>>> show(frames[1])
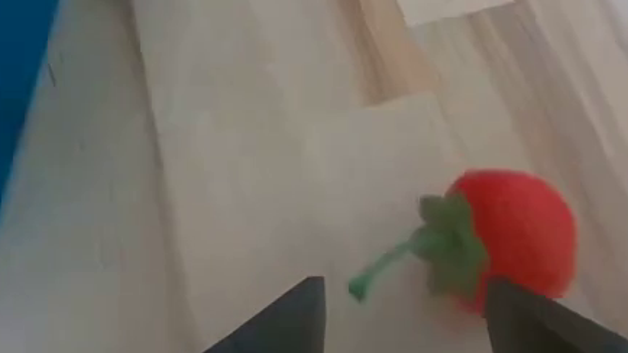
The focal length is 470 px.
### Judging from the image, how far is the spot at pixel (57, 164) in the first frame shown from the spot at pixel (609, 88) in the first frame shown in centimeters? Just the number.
19

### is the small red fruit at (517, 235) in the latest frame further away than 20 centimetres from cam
No.

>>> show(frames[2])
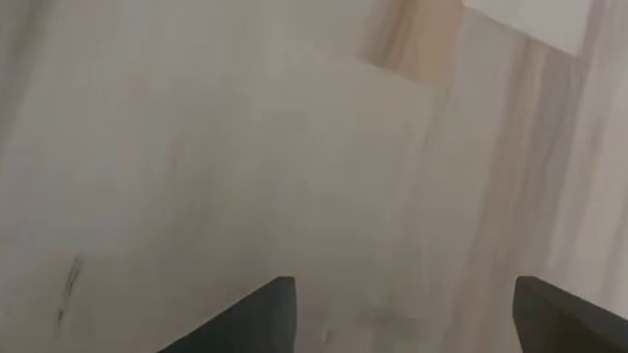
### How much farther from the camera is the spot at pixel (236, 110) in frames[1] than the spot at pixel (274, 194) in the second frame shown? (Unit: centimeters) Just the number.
5

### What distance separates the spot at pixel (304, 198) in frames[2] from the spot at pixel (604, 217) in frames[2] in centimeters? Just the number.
9

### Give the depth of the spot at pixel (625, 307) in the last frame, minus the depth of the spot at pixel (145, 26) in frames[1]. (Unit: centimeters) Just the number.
-5

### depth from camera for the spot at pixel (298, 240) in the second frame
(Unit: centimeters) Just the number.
12

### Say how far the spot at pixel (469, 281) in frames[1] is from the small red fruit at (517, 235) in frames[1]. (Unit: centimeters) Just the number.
2

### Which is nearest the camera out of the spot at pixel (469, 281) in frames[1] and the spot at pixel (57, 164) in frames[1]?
spot at pixel (469, 281) in frames[1]

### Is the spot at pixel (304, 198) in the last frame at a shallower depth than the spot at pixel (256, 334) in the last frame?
No.

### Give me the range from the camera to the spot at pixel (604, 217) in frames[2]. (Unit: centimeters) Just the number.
13

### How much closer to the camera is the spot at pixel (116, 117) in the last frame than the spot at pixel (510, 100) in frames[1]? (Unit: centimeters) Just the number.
4

